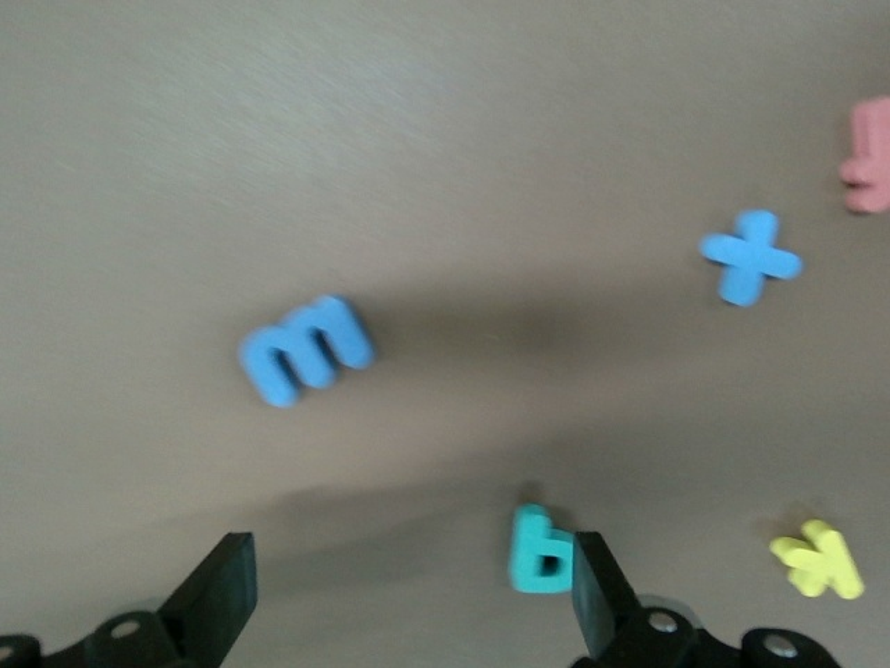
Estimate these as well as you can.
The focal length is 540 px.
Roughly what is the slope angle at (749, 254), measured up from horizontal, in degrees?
2
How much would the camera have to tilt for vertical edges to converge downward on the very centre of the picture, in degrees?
12
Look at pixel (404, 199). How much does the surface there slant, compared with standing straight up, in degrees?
90
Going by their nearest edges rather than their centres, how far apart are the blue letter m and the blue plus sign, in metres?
0.109
